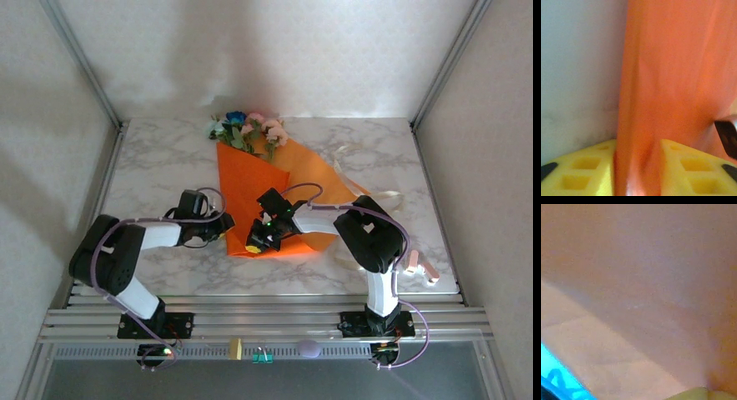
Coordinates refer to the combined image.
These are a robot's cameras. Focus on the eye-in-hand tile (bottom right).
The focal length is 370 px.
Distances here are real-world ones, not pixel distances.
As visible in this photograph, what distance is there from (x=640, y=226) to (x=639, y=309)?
2.7cm

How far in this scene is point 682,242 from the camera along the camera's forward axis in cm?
6.5

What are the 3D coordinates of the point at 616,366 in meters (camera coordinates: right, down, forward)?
(-0.007, 0.021, 0.128)

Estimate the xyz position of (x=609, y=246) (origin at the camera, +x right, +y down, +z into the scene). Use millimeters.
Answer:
(-7, -13, 84)

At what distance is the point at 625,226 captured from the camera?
0.075m

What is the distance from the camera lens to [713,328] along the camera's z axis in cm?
7.6

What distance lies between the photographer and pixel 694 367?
0.305 ft

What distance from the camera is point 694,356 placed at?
89 millimetres

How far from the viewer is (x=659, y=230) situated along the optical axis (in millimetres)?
68

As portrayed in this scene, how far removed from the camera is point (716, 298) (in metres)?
0.069

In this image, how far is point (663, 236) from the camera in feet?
0.224

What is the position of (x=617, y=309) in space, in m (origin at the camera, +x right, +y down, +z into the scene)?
(-0.006, 0.002, 0.102)

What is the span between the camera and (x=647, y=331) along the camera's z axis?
0.322ft
